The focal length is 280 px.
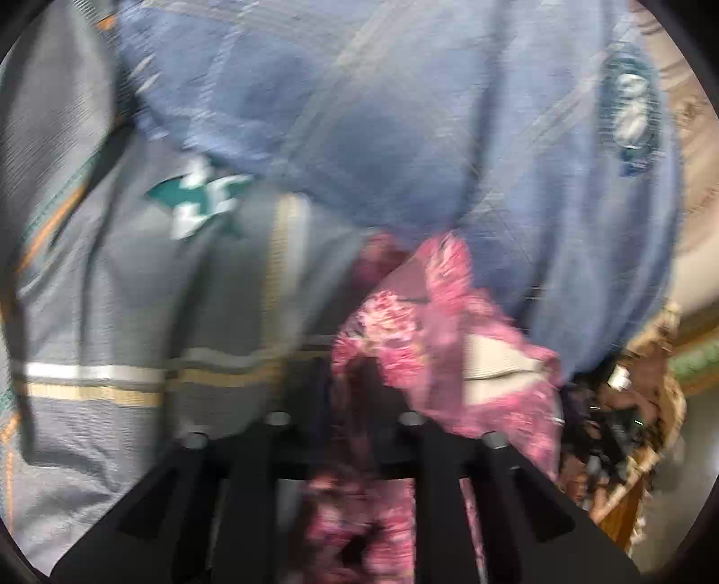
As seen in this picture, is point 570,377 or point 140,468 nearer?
point 140,468

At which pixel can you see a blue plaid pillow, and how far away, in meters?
(382, 134), 0.180 meters

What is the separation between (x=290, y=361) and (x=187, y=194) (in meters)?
0.121

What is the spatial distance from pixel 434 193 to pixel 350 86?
0.114m

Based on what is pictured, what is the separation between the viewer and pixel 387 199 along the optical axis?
226 millimetres

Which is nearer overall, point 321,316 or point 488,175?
point 321,316

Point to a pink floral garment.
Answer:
[449,341]

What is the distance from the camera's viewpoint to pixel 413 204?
229 millimetres

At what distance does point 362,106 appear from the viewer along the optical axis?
163 mm

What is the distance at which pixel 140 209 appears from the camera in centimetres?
12.5

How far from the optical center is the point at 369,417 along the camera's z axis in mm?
82

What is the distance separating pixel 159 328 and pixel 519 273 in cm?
35.0

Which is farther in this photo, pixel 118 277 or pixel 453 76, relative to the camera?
pixel 453 76

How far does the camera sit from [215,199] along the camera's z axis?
0.154 metres

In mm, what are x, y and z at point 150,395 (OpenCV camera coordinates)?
(-88, 46, 95)

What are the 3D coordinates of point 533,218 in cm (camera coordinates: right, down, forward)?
(19.4, -7.8, 23.1)

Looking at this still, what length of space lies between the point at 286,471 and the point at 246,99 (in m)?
0.216

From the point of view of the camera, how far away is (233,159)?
0.554 ft

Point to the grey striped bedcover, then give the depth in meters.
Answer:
(135, 314), 0.106 meters

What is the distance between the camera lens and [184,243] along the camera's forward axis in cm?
13.3
